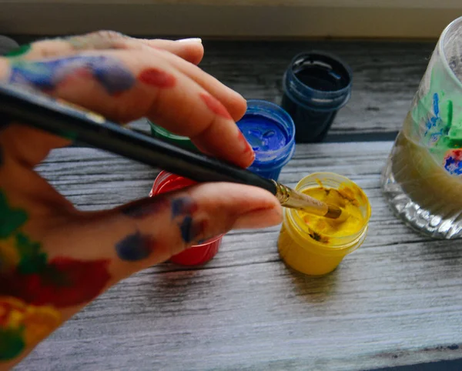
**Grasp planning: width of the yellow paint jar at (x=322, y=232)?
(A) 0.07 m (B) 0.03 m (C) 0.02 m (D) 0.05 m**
B

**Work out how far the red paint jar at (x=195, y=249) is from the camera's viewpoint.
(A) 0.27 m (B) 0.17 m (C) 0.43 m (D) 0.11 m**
A

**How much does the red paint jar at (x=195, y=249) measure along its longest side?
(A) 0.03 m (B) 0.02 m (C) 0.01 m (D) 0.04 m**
D

